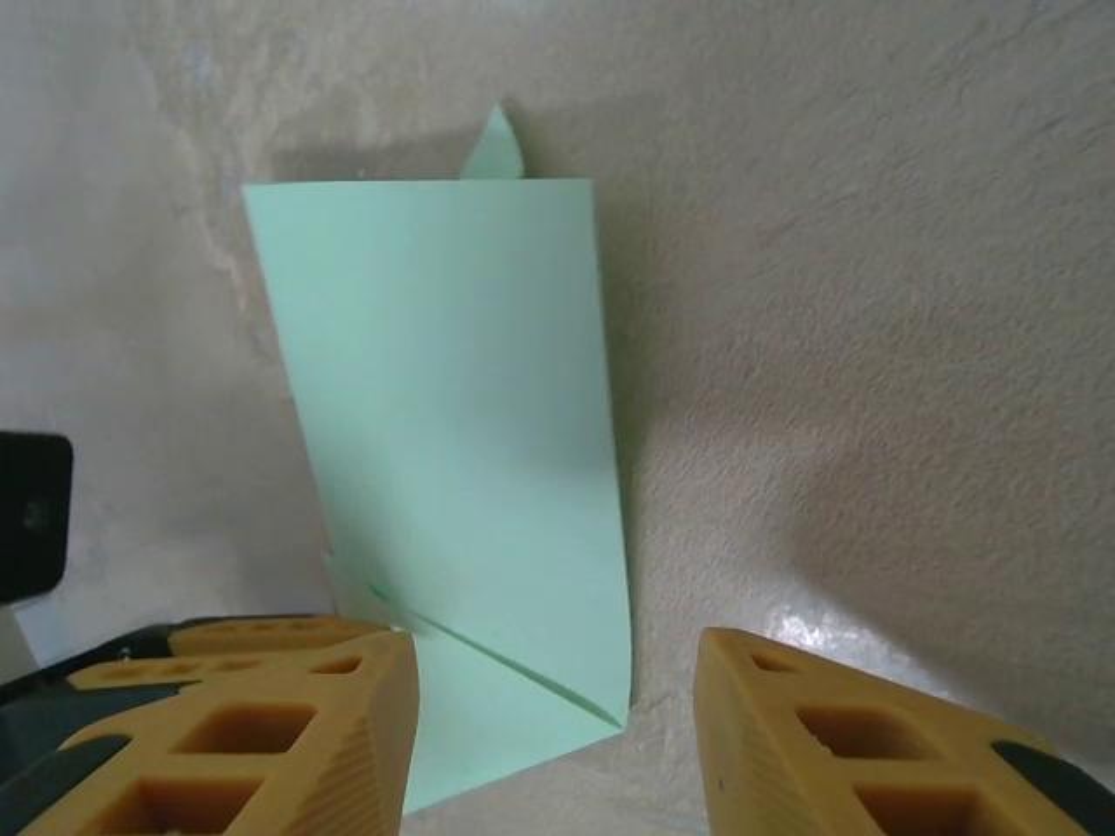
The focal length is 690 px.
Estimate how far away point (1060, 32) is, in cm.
6.4
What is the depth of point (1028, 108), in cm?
6.7
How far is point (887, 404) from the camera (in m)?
0.084
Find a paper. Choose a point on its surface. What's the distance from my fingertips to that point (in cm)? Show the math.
Where the fingertips would meet: at (558, 661), depth ≈ 9.4 cm
Paper: at (436, 305), depth ≈ 12.7 cm
Ahead = object depth - fingertip depth = 12.7 - 9.4 = 3.3 cm
Right of the fingertips ≈ -2.2 cm
Down from the fingertips ≈ -5.4 cm
Distance = √(ahead² + right² + down²) = √(3.3² + (-2.2)² + (-5.4)²) = 6.7 cm
